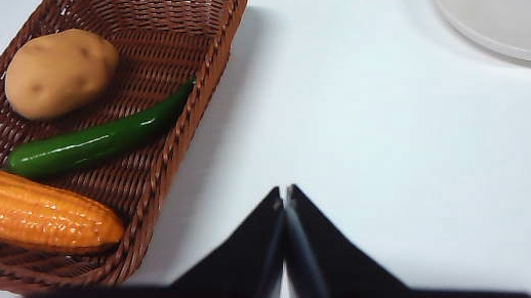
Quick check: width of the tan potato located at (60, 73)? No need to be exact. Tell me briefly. Approximately 6 centimeters.
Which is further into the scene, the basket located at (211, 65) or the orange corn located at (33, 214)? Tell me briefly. The basket is further.
